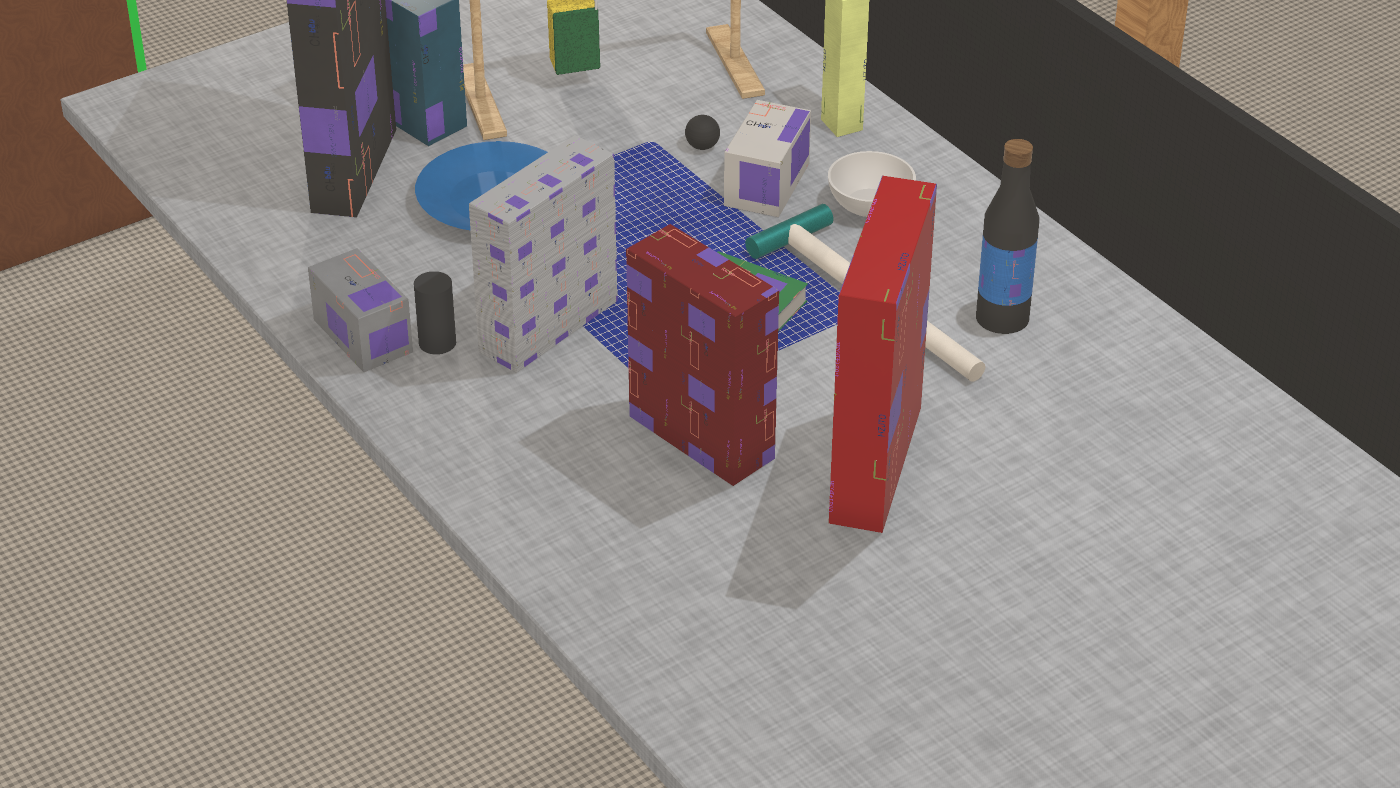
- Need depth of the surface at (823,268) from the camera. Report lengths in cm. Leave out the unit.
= 302
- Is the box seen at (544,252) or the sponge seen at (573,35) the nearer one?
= box
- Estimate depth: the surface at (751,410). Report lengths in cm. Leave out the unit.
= 270
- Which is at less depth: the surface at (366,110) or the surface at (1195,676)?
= surface at (1195,676)
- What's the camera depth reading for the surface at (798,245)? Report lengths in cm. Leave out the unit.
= 304
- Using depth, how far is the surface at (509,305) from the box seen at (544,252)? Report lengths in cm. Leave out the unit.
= 7
